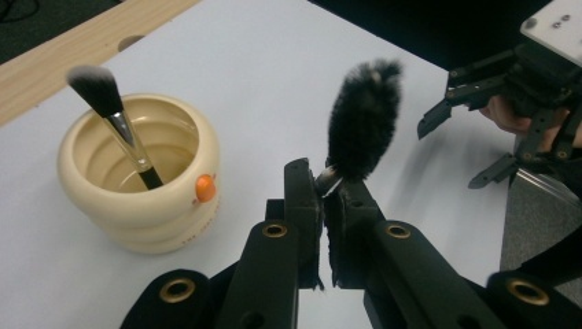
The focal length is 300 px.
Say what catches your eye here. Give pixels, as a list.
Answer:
- black brush [364,119]

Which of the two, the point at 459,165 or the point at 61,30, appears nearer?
the point at 459,165

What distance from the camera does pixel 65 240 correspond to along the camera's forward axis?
24.6cm

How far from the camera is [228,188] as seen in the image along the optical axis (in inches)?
11.76

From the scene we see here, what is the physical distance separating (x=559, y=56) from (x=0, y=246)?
1.530ft

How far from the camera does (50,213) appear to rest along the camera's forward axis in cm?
25.5

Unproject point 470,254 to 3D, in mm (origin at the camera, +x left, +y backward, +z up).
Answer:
(-191, -316, -96)

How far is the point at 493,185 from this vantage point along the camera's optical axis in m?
0.370

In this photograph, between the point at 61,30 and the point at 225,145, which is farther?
the point at 61,30

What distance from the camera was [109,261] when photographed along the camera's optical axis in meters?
0.244

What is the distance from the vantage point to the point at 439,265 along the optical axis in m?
0.061

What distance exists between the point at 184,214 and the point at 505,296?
18.7cm

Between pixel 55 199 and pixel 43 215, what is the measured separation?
0.053 feet

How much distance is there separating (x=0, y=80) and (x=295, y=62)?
13.65 inches

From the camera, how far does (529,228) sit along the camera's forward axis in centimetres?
111.7

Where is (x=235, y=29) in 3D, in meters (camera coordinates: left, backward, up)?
(0.080, -0.424, 0.193)

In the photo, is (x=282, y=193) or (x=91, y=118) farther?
(x=282, y=193)

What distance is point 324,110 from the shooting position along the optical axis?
0.378 meters
